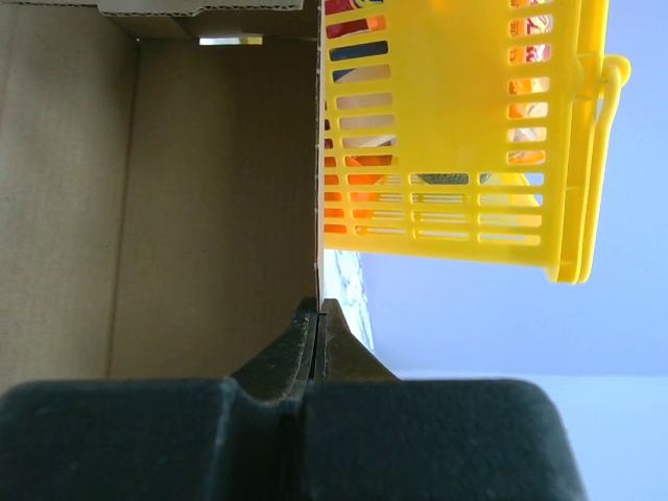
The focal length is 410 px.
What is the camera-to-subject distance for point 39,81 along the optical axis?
0.504ft

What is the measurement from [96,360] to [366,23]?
0.247 m

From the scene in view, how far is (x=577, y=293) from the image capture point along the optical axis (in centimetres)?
63.3

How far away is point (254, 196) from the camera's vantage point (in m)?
0.188

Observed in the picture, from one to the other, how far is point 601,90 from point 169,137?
0.776 feet

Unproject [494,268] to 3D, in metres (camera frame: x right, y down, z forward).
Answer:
(0.253, 0.026, 0.656)

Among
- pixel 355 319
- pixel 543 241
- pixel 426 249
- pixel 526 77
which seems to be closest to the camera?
pixel 526 77

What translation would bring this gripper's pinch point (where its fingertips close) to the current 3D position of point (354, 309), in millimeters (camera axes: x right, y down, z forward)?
(34, 70, 500)

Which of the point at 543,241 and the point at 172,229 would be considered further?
the point at 543,241

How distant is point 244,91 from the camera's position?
192 mm

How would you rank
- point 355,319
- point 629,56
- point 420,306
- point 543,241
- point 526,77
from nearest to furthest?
point 526,77
point 543,241
point 629,56
point 355,319
point 420,306

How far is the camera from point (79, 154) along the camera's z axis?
0.557 feet

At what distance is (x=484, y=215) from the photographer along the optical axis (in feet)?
1.006

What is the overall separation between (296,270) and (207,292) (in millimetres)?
42

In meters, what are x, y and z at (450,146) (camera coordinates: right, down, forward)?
(0.078, -0.073, 0.283)

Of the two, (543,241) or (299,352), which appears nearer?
(299,352)

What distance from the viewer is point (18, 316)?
0.143 meters

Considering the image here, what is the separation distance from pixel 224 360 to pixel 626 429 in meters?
0.678

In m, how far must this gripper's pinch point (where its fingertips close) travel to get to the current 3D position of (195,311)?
0.067

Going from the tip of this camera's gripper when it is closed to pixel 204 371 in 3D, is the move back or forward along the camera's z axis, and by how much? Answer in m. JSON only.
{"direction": "forward", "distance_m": 0.030}

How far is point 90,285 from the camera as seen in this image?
0.568 ft

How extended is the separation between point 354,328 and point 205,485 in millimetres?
621

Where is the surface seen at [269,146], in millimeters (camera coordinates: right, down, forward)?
(-31, -49, 190)

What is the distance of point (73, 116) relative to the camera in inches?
6.60

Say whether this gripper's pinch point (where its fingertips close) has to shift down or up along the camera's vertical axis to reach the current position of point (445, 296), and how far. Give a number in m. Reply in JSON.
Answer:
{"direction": "down", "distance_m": 0.057}

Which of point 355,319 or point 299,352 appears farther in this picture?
point 355,319

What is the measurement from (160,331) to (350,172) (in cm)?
18.6
